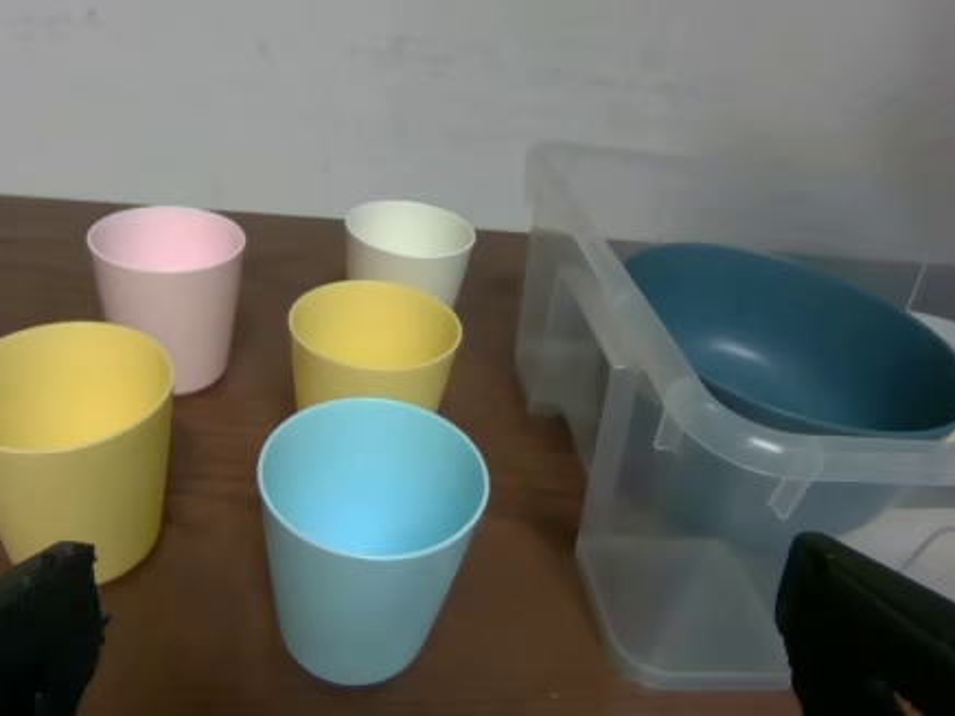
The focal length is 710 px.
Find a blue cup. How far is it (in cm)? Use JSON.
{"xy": [373, 474], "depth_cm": 27.7}
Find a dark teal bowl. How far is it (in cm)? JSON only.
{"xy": [811, 358], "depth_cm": 40.0}
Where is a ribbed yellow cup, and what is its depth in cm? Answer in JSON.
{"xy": [58, 397], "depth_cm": 29.3}
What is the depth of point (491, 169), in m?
0.604
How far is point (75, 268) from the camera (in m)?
0.482
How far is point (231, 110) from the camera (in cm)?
55.3
